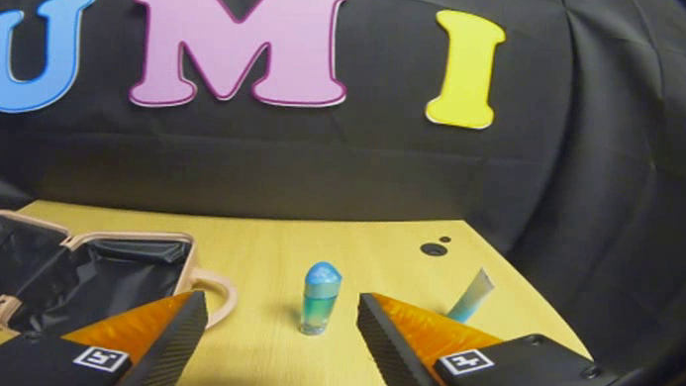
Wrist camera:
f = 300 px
Pixel 445,55 nearer to the lens than pixel 385,157? Return JSON.
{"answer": true}
Pixel 410,208 nearer to the lens than pixel 256,5? Return JSON.
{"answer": false}
Pixel 256,40 nearer to the lens than pixel 250,248? Return JSON.
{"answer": true}
What's the distance to pixel 388,121 from the camera position? Give it in cm. Return JSON.
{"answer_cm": 52.2}
Estimate, in the real 3D scene, the distance from pixel 410,208 to pixel 256,5. Give it in cm. Return JSON.
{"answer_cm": 54.2}
